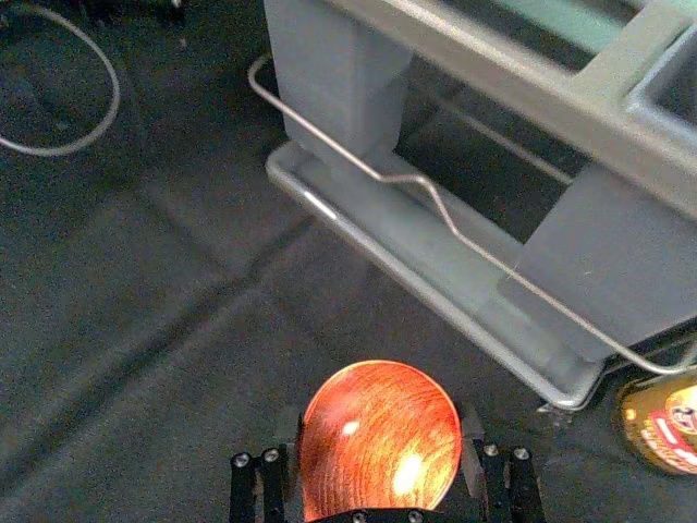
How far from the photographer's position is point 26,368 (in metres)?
0.239

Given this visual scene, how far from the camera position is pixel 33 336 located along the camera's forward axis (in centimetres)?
24.7

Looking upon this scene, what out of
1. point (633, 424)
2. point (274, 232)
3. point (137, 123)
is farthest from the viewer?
point (137, 123)

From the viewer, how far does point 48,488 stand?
214mm

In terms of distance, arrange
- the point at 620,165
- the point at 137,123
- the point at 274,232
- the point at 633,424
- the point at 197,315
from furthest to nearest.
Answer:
the point at 137,123 → the point at 274,232 → the point at 197,315 → the point at 633,424 → the point at 620,165

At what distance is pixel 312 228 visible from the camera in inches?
11.02

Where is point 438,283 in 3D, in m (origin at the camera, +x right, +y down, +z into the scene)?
(0.054, 0.013, 0.254)

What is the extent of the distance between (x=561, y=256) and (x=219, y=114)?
0.260 meters

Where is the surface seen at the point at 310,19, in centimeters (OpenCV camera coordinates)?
(-1.5, -10.0, 17.5)

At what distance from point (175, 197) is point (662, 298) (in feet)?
0.889

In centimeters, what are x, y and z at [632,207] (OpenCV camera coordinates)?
(8.8, -1.7, 13.2)

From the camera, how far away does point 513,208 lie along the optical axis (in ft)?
0.957

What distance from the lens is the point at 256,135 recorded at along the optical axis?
313mm

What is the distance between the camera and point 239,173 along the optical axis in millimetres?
298

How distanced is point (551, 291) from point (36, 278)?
291 millimetres

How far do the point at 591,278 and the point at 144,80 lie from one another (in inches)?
13.42

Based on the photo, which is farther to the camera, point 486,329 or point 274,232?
point 274,232

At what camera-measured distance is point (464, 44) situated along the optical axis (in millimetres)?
123

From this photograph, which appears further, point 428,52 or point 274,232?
point 274,232

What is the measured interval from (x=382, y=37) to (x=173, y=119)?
20.4cm

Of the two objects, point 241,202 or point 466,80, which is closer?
point 466,80

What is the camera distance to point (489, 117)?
0.332 m
